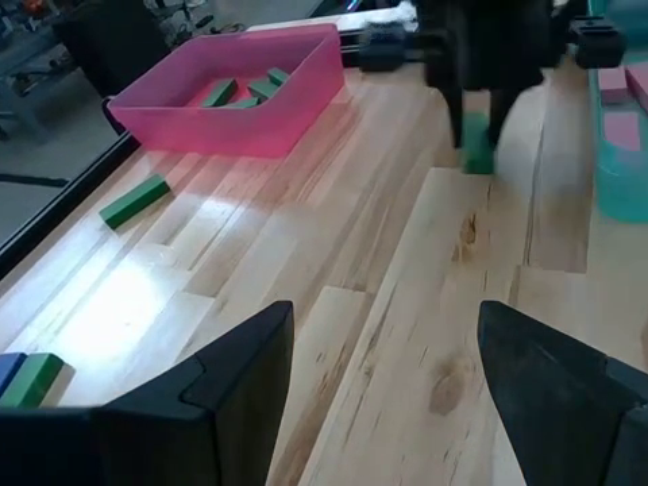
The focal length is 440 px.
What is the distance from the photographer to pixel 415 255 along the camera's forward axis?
1.086ft

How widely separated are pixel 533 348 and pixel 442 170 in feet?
1.084

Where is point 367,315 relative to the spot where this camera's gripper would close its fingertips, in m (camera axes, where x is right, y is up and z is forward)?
(0.014, -0.031, 0.198)

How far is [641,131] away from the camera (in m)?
0.344

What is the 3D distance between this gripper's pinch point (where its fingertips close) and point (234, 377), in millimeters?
51

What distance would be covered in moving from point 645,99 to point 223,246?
0.391 m

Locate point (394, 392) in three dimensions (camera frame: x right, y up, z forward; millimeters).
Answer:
(43, -91, 262)

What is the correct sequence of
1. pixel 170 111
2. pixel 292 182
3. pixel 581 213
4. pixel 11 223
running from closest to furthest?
1. pixel 581 213
2. pixel 292 182
3. pixel 170 111
4. pixel 11 223

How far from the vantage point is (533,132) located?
390mm

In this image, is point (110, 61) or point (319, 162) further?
point (110, 61)

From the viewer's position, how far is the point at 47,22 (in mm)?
3586

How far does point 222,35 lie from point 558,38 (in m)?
0.472

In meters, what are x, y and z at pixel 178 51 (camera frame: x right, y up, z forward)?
(-0.204, 0.270, 0.631)

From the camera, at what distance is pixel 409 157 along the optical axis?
1.371 feet

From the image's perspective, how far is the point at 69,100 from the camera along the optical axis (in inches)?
148.74

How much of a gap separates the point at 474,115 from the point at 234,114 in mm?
237

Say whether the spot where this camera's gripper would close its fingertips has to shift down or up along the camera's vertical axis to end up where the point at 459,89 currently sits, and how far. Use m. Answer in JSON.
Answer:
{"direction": "up", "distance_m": 0.134}

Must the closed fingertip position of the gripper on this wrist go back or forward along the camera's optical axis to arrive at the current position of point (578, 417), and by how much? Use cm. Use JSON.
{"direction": "back", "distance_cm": 4.3}

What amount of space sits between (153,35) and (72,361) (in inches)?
149.43

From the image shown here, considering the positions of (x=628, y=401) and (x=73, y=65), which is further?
(x=73, y=65)

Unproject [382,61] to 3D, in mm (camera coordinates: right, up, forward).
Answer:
(42, 129, 310)

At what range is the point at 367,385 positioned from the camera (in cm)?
27.1

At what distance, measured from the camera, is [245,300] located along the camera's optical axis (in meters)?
0.353

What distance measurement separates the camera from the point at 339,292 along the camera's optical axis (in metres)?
0.329

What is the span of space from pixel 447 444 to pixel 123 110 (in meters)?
0.497

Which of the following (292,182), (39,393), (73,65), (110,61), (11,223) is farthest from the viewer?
(73,65)

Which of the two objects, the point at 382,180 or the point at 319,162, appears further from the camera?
the point at 319,162
